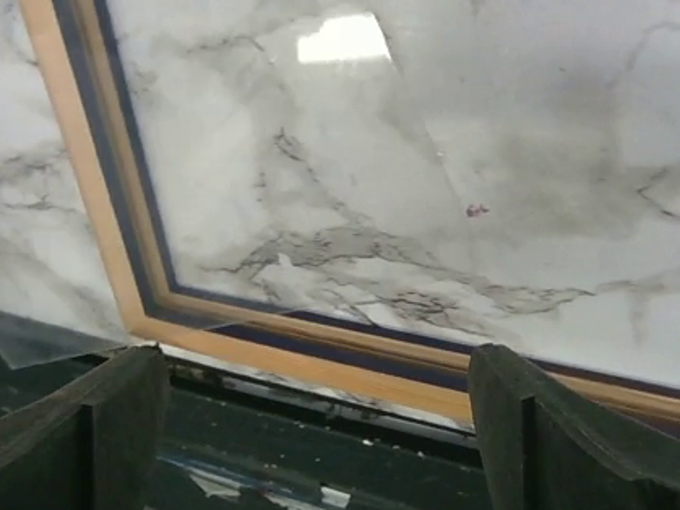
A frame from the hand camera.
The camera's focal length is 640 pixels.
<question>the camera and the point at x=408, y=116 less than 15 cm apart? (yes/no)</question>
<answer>no</answer>
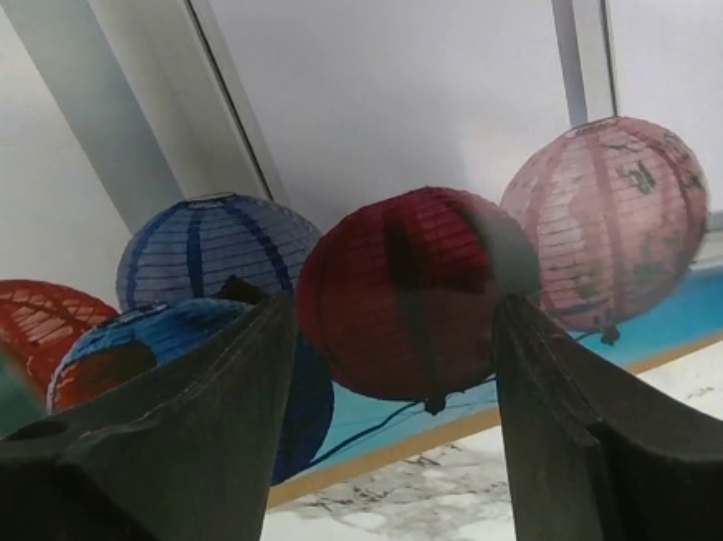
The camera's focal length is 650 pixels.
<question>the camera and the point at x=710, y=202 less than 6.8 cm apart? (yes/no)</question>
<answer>no</answer>
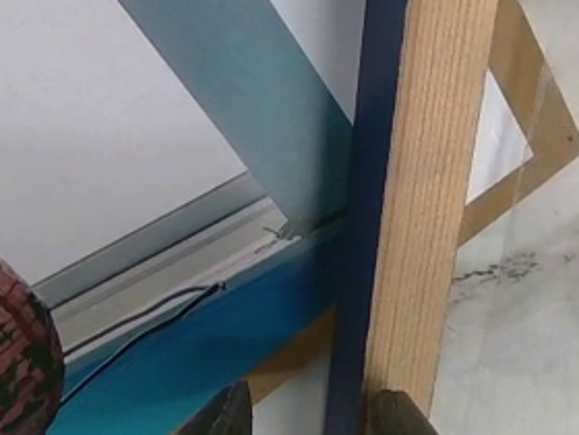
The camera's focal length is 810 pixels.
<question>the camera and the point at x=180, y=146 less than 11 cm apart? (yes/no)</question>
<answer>no</answer>
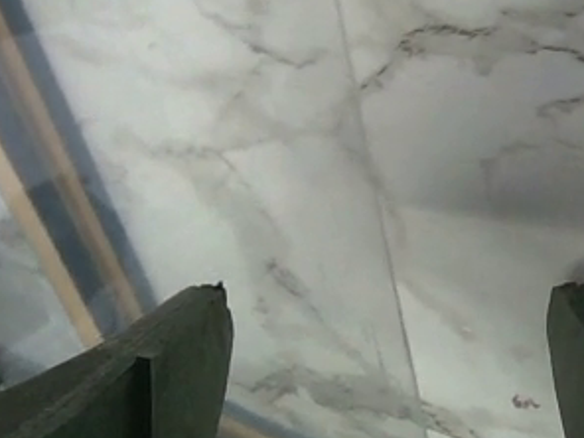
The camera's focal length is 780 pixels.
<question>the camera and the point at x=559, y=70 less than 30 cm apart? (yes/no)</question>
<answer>yes</answer>
